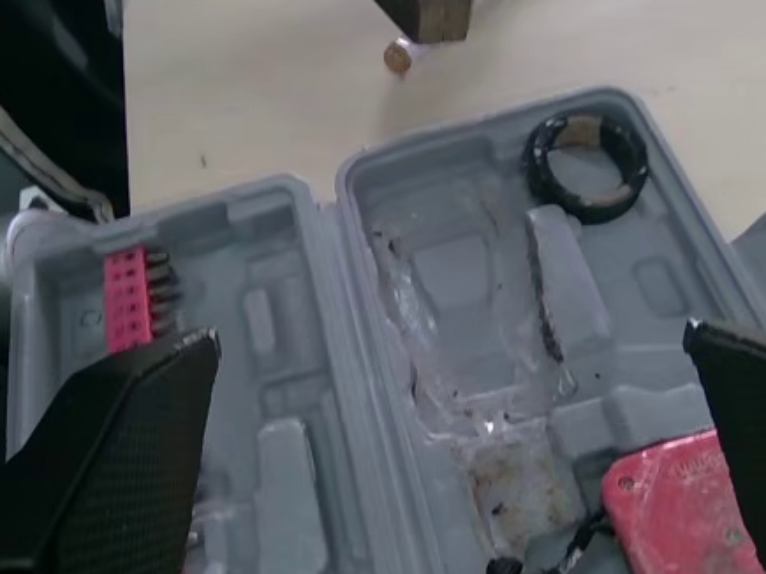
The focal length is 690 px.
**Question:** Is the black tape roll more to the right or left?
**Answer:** Right.

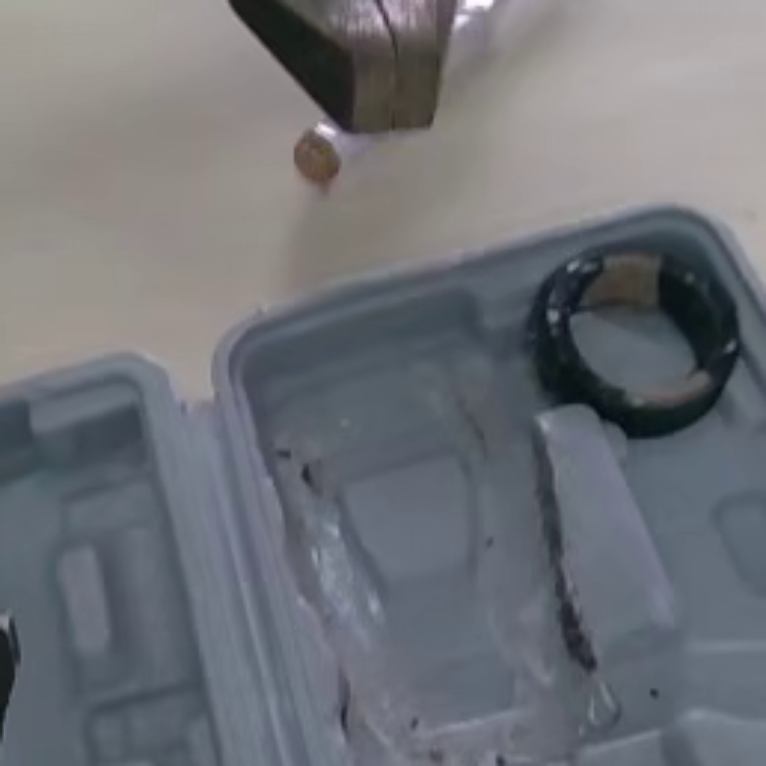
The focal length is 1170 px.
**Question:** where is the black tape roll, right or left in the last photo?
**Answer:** Right.

